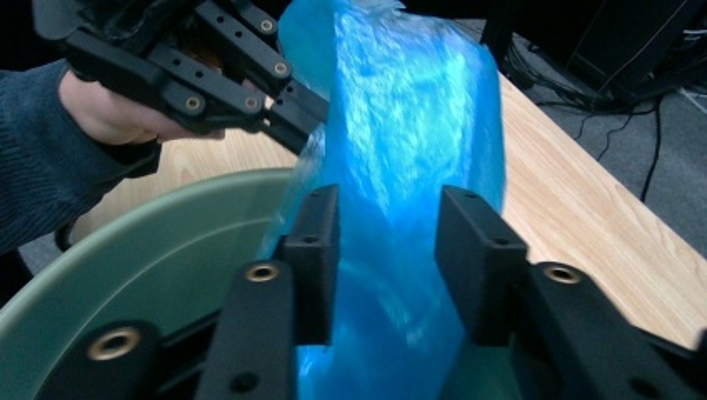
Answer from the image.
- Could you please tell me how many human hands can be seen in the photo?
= There is one human hand visible.
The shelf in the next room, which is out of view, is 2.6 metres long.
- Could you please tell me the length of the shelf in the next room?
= 2.6 metres.
- What's the length of the vector from the bag seen at [407, 107] to the spot at [310, 139]? Measure in cm.
= 4.2
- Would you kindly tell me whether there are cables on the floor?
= Yes, there are.
- Give me the range from the camera to the spot at [567, 64]. Measure in cm.
= 142.7
- How far from the camera would you say the bag seen at [407, 107] is? Measure in cm.
= 13.5
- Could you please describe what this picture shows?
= Black gripper jaws are around a shiny blue plastic bag over a green container, with a person's hand holding another black device beside a light wooden surface.
